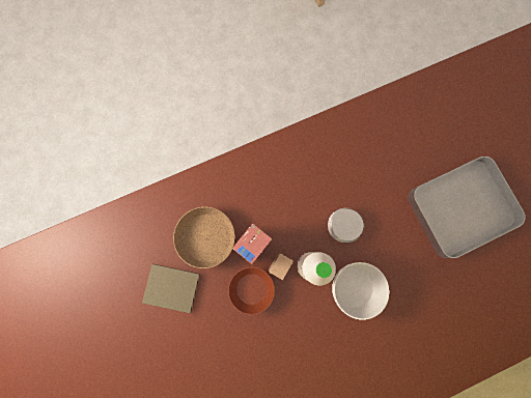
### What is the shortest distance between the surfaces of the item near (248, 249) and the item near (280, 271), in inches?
1.3

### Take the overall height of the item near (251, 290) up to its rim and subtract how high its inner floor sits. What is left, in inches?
1.2

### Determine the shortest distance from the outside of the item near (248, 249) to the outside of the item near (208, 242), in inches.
0.4

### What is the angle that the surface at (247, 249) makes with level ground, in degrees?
0

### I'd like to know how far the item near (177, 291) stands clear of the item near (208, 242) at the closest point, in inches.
0.9

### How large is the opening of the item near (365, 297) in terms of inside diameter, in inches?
4.8

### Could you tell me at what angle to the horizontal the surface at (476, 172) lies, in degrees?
0

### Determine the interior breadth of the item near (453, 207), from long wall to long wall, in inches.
7.4

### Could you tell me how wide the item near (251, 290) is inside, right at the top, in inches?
4.2

